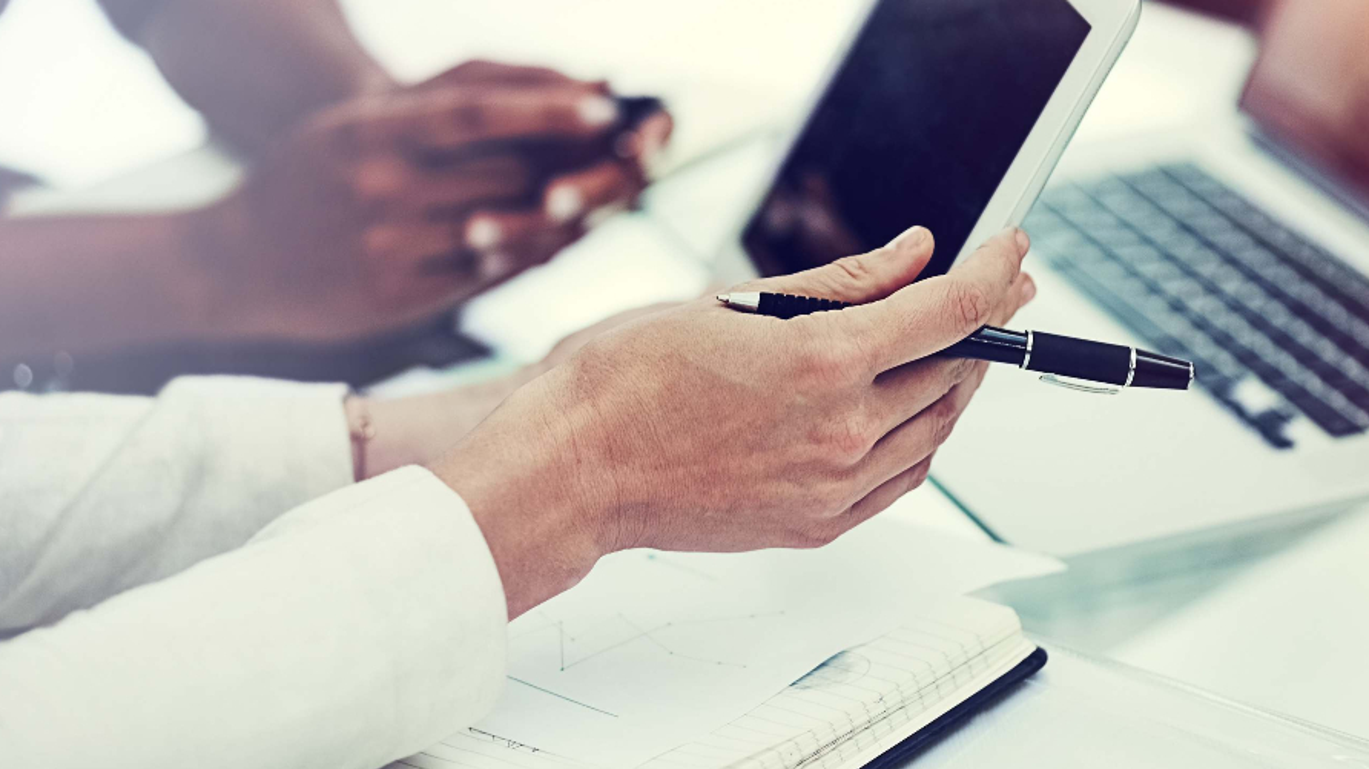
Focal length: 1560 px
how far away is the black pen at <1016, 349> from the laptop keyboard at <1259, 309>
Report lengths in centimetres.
24.0 centimetres
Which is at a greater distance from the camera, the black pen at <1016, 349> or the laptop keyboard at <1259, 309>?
The laptop keyboard
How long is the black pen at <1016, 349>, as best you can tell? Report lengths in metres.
0.128 metres
